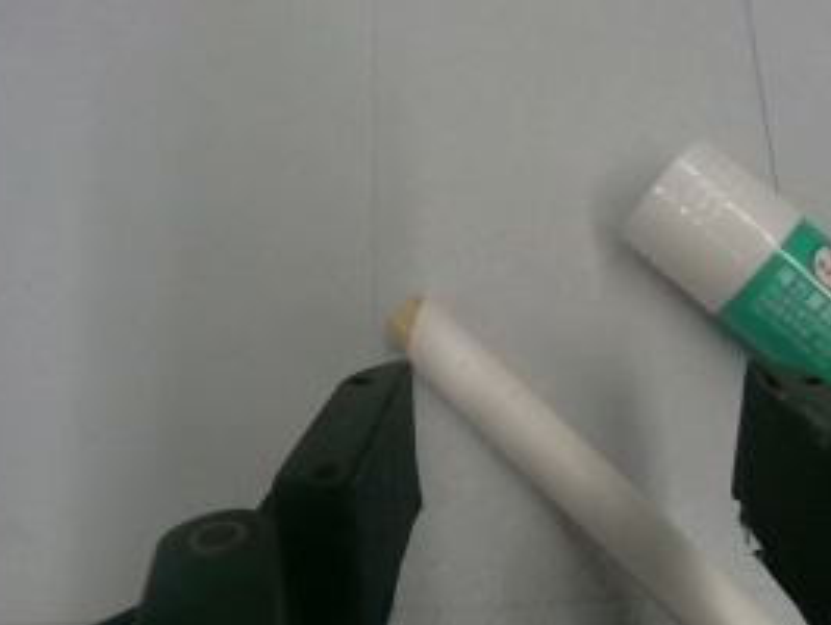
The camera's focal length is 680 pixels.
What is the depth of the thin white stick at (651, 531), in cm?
12.8
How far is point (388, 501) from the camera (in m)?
0.09
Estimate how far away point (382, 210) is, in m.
0.15
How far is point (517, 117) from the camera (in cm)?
15.8
